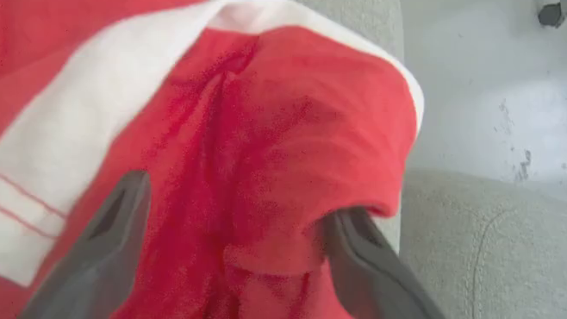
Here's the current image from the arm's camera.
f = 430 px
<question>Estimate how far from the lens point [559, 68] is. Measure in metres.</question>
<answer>about 1.20 metres</answer>
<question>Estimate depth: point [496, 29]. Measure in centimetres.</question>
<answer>about 113 centimetres</answer>
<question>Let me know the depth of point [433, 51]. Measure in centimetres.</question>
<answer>about 93 centimetres</answer>
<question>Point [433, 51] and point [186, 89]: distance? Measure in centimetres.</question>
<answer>about 89 centimetres</answer>
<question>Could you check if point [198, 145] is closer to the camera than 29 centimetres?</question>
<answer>yes</answer>
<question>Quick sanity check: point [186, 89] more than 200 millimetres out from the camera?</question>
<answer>no</answer>
